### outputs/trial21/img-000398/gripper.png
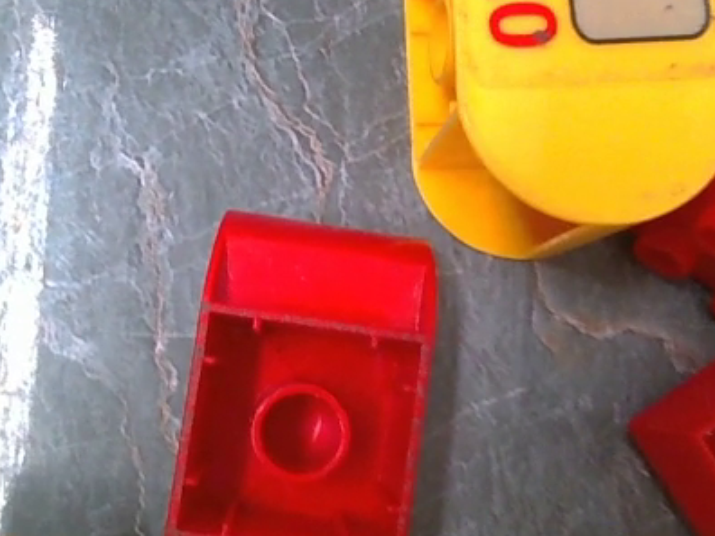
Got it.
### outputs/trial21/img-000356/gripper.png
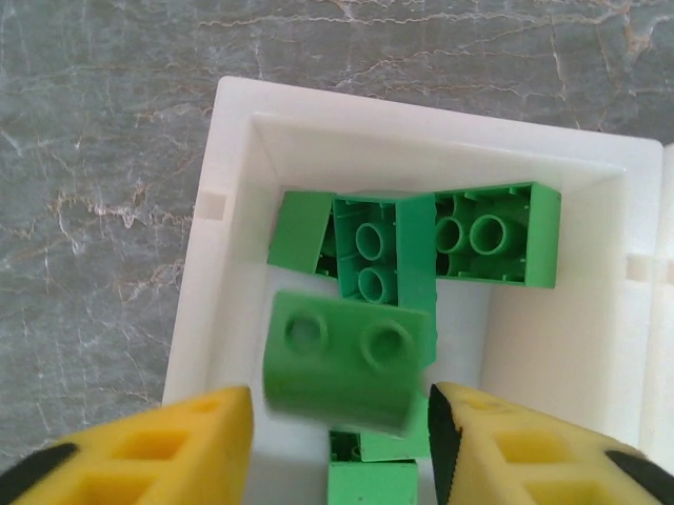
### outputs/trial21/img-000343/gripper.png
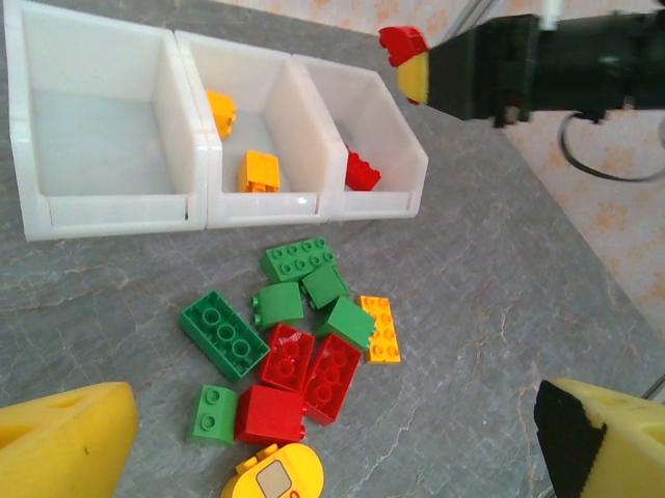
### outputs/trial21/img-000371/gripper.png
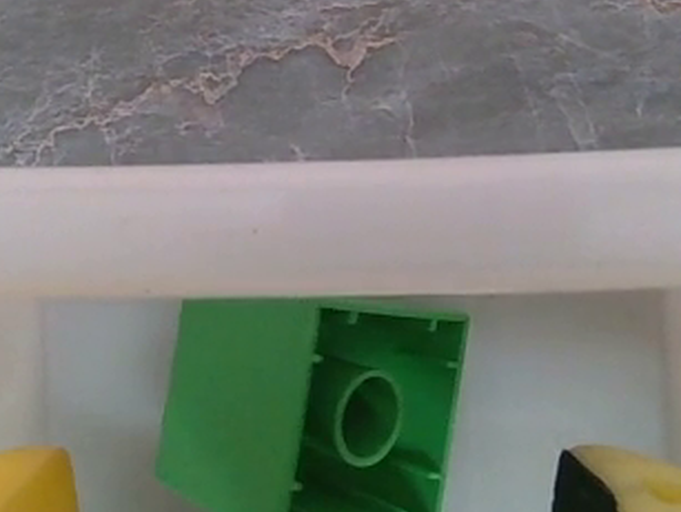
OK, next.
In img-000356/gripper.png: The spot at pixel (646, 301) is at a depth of 4 inches.
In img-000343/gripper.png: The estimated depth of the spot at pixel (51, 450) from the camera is 3 inches.
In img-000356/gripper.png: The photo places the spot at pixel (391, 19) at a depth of 8 inches.
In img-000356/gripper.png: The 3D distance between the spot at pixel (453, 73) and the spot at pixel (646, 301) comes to 5 inches.
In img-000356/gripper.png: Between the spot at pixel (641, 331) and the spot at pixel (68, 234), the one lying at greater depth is the spot at pixel (68, 234).
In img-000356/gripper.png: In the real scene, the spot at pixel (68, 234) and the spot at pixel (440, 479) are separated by 7 inches, point to point.
